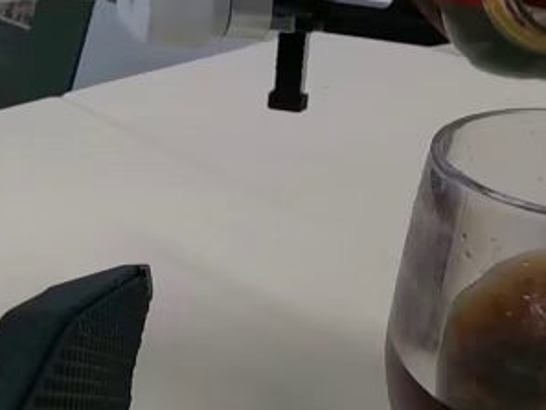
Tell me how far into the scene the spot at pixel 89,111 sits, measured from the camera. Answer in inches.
Roughly 27.1 in.
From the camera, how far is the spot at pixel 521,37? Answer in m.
Maybe 0.155 m.
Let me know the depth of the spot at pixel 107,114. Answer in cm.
I'd estimate 67.7 cm.
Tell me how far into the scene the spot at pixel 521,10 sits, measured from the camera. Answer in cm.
The camera is 15.1 cm from the spot at pixel 521,10.
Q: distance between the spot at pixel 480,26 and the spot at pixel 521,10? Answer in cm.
Around 1.1 cm.
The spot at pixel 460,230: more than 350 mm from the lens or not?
No
